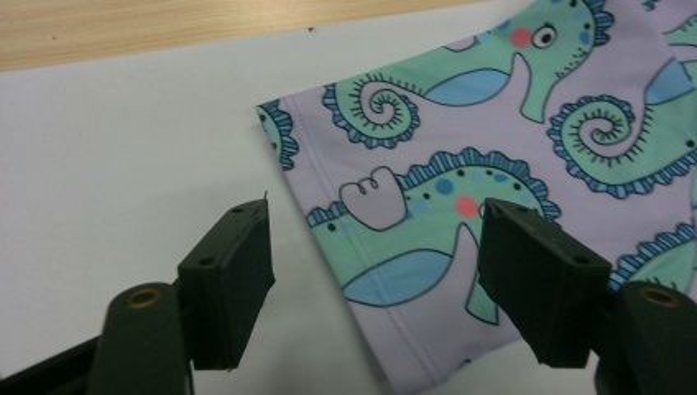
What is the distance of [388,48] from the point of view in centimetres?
15.8

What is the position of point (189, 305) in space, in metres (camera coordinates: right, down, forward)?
(-0.030, 0.020, 0.067)

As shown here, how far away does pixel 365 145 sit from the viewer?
14.0 cm

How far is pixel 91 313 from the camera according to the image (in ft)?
0.38

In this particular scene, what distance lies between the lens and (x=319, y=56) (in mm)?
155

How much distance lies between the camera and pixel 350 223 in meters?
0.13

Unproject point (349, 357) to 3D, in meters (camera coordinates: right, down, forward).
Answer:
(0.000, 0.051, 0.114)

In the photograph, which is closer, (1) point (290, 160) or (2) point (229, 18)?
(1) point (290, 160)

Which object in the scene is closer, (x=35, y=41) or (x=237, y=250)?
(x=237, y=250)

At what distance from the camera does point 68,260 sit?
0.395 ft

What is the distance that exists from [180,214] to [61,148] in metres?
0.06

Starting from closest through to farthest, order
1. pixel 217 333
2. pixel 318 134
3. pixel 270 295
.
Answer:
pixel 217 333 → pixel 270 295 → pixel 318 134

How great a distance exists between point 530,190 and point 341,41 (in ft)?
0.33

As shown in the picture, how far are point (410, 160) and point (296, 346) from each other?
0.08 metres

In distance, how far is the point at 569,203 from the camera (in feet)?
0.44

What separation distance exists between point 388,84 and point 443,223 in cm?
6.2

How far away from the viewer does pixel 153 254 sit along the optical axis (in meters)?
0.12
